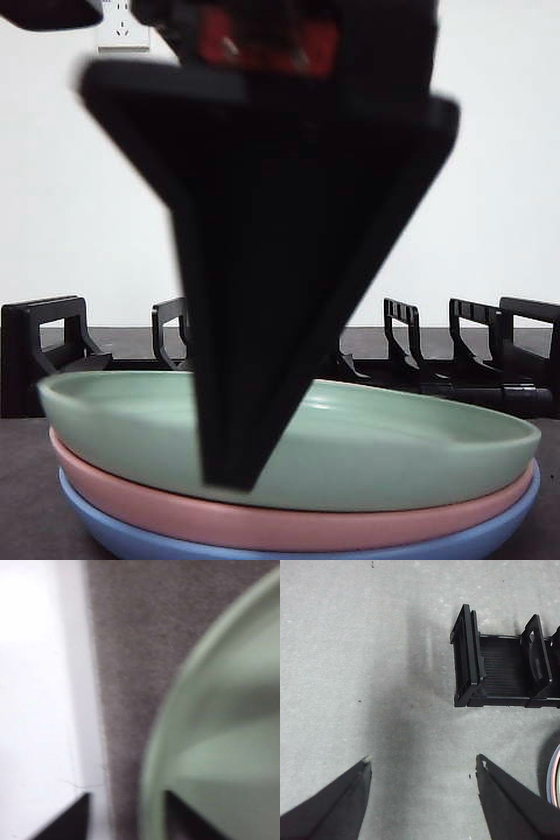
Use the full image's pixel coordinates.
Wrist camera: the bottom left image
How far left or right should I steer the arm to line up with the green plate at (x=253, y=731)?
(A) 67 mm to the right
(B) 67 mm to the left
(A) 67 mm to the right
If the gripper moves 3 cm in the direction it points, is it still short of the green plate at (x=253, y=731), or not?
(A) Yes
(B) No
(A) Yes
